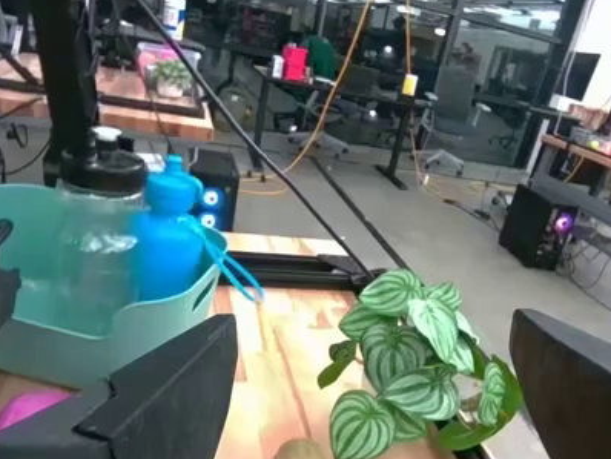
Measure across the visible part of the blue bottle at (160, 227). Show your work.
Real size ≈ 5.9 cm
Edges: (135, 228), (198, 226)
Size in the image = √((198 − 135)² + (228 − 226)²) = 63 px
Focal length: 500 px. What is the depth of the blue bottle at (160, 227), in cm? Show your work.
Distance from the camera = focal length × real size / size in the image = 500 × 5.9 / 63 = 46.8 cm
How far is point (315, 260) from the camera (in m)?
0.786
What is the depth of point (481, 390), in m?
0.463
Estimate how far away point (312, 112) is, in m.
4.270
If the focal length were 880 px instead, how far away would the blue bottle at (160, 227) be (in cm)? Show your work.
Distance from the camera = focal length × real size / size in the image = 880 × 5.9 / 63 = 82.4 cm
